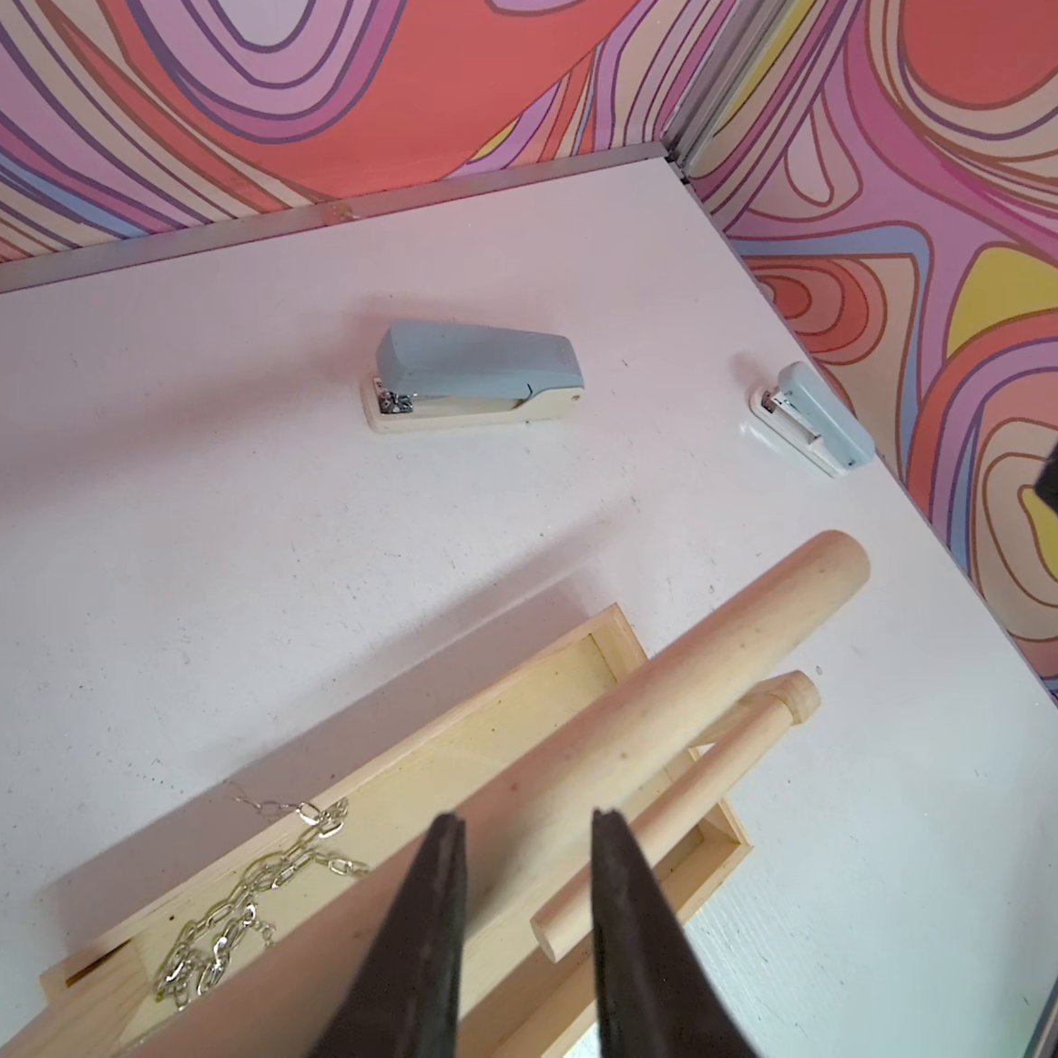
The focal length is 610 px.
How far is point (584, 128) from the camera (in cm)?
59.1
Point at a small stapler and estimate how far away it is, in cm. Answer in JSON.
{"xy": [458, 377], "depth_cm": 37.7}
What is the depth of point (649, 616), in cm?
42.4
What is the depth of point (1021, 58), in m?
0.455
